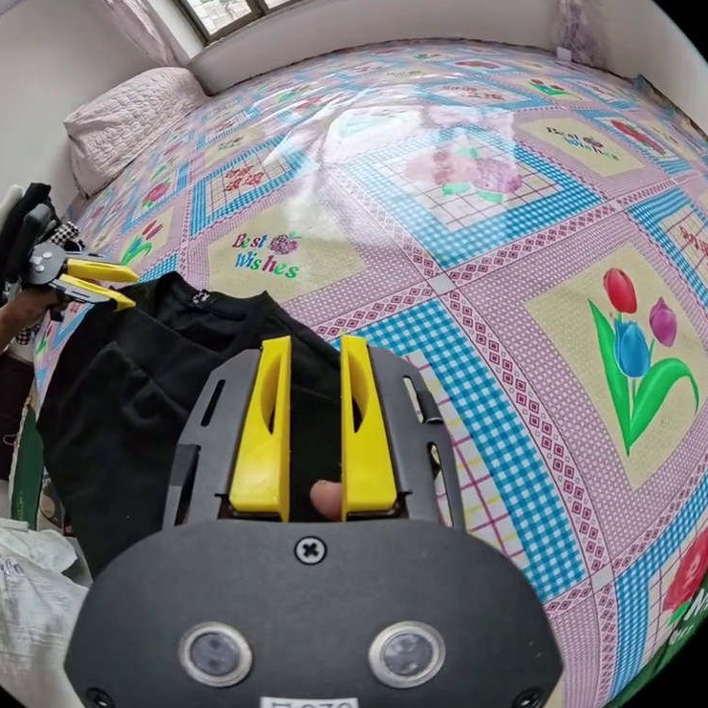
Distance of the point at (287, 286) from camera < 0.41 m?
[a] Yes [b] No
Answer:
[a] Yes
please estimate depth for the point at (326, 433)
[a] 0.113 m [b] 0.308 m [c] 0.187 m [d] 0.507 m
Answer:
[c] 0.187 m
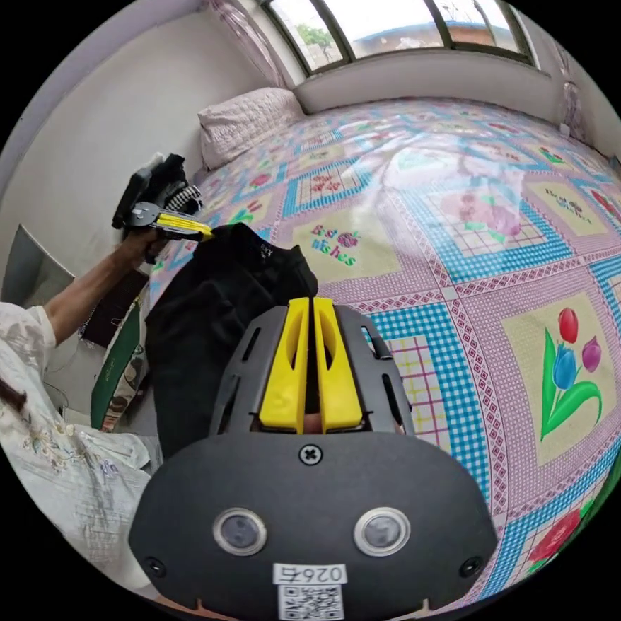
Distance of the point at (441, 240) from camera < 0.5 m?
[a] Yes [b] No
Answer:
[a] Yes
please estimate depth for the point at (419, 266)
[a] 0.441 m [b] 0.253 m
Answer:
[b] 0.253 m
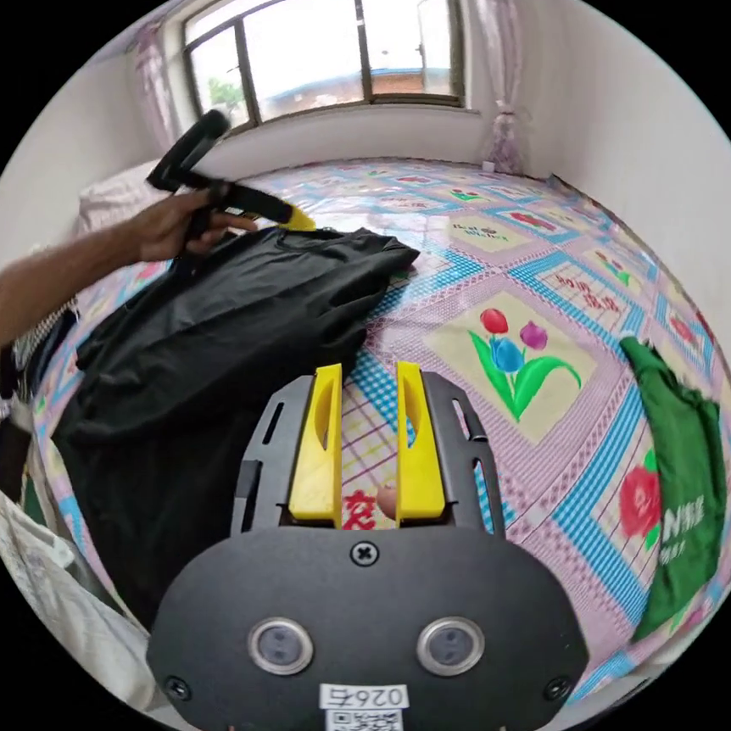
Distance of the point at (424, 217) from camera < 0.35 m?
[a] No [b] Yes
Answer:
[a] No
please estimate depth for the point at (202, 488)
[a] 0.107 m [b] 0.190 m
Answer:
[b] 0.190 m
